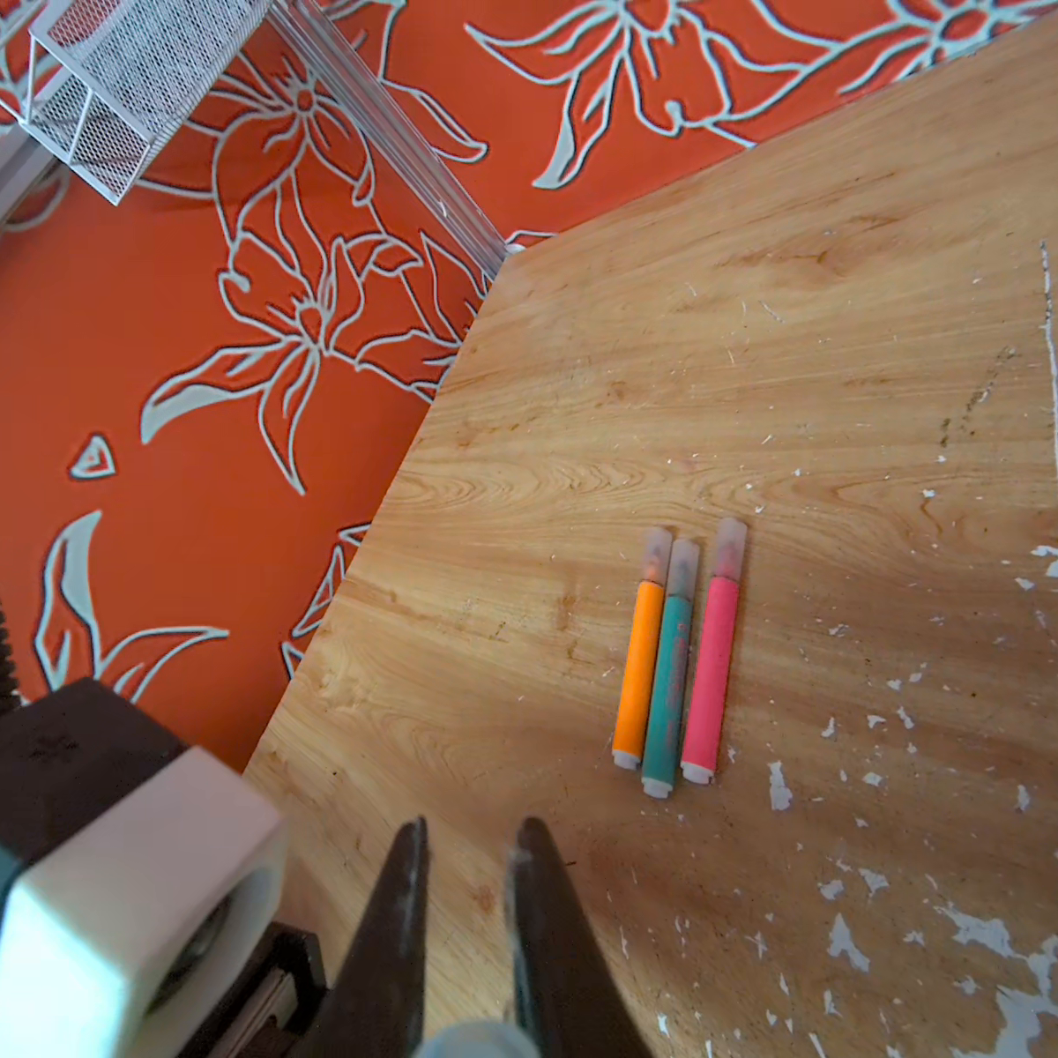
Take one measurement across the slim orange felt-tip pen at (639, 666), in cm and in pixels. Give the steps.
True size: about 13.5 cm
Endpoints: (625, 767), (660, 529)
Size in the image = sqrt((660 - 625)^2 + (767 - 529)^2) = 241 px
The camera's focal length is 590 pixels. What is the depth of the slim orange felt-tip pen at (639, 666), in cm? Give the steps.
Distance = focal length * true size / size in the image = 590 * 13.5 / 241 = 33.0 cm
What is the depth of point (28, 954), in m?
0.069
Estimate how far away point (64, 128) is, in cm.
47.8
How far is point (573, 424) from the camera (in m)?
0.507
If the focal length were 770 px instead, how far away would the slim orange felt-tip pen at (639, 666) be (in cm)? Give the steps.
Distance = focal length * true size / size in the image = 770 * 13.5 / 241 = 43.1 cm
